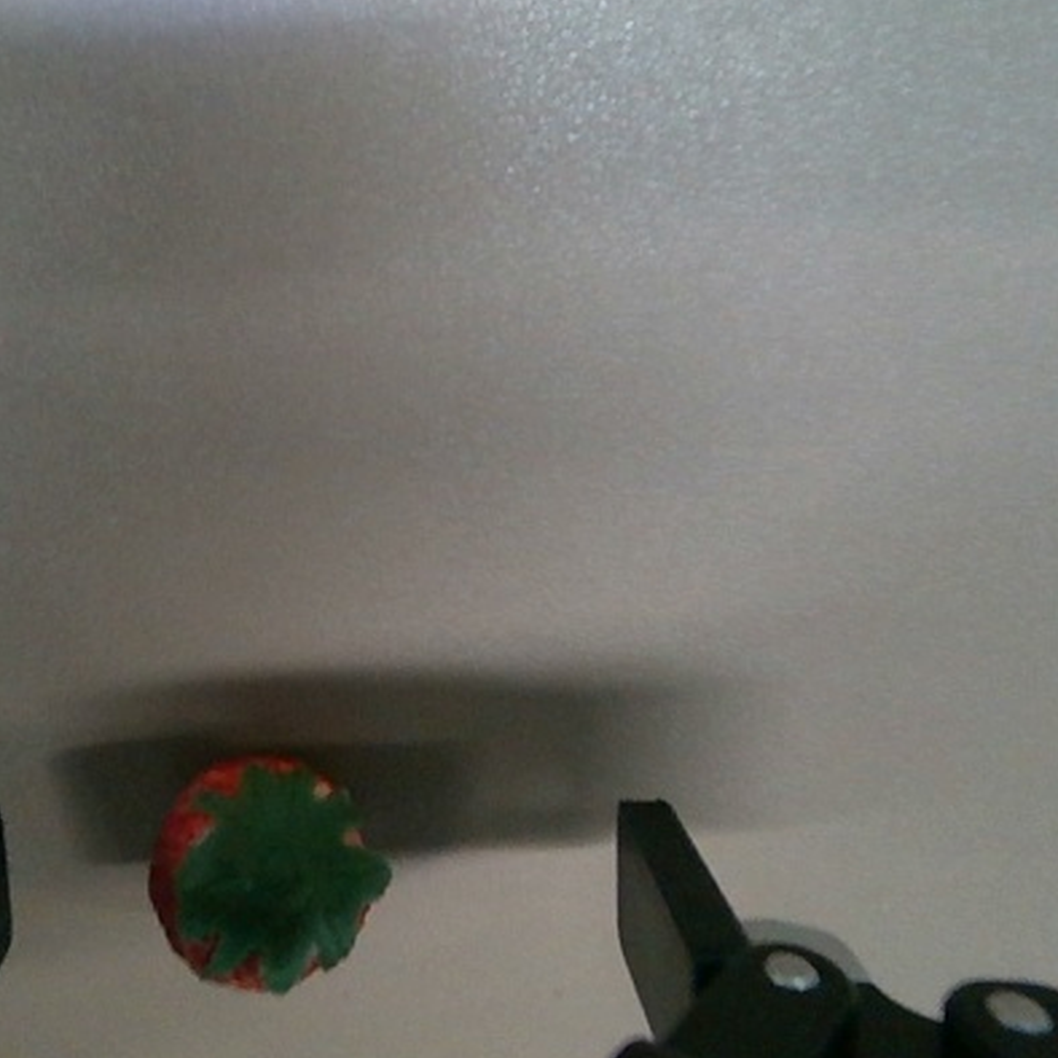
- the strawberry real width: 30 millimetres.
